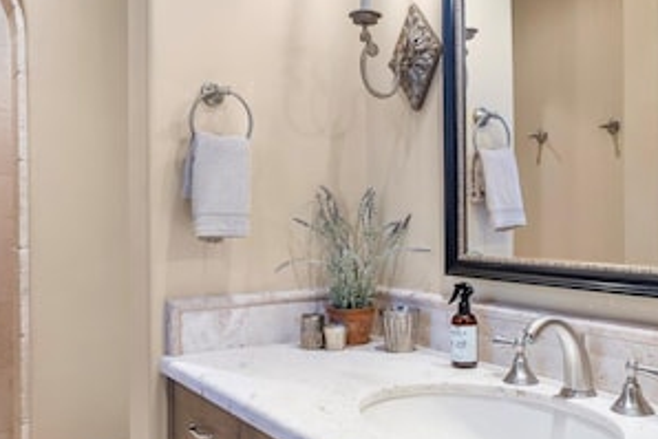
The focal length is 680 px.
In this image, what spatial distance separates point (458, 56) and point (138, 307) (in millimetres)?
987

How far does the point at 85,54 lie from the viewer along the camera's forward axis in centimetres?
246

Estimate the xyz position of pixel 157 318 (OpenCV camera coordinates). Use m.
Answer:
(-0.40, 0.23, 1.62)

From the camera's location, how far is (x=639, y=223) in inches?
47.6

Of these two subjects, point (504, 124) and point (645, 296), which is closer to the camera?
point (645, 296)

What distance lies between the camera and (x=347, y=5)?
74.0 inches

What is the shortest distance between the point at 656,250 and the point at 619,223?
3.7 inches

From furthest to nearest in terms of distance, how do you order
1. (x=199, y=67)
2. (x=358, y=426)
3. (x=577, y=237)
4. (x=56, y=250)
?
(x=56, y=250) → (x=199, y=67) → (x=577, y=237) → (x=358, y=426)

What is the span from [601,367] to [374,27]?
3.53 feet

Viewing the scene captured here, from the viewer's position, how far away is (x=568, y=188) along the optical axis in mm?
1346

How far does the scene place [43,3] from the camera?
2371mm

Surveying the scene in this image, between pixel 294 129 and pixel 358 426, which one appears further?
pixel 294 129

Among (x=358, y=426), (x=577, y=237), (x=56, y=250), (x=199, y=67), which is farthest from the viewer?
(x=56, y=250)

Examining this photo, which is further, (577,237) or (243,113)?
(243,113)

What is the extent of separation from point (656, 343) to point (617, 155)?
1.16ft

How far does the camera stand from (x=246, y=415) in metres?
1.24

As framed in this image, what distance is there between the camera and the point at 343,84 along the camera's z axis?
187cm

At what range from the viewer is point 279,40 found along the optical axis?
177 cm

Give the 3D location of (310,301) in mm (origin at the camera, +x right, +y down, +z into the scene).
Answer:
(-45, 213, 1797)

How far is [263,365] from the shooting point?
151 cm

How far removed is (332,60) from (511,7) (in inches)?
21.8

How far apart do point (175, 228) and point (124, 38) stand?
119cm

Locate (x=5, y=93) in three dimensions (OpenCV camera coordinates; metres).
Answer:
(-1.45, -0.57, 3.09)
